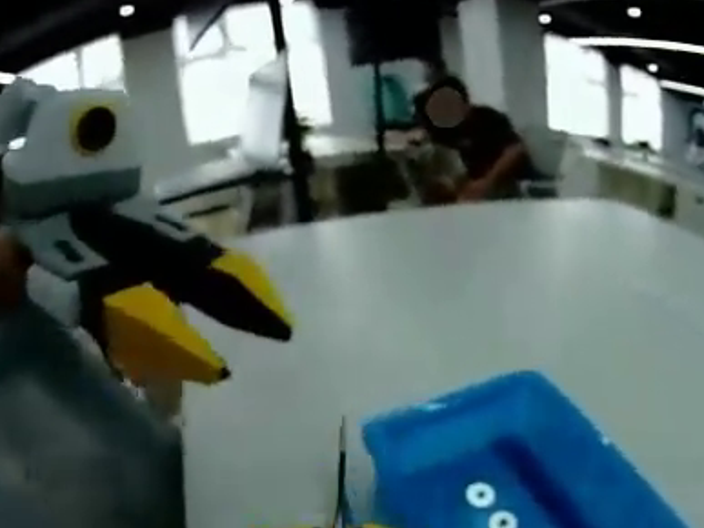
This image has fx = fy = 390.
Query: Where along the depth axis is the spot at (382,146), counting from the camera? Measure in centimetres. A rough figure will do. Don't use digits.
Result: one hundred eighty centimetres
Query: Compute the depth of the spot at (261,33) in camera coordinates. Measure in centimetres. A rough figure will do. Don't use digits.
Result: three hundred thirty-one centimetres
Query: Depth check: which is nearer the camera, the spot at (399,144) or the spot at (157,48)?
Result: the spot at (399,144)
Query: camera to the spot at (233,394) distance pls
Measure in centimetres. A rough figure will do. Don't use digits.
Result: thirty centimetres
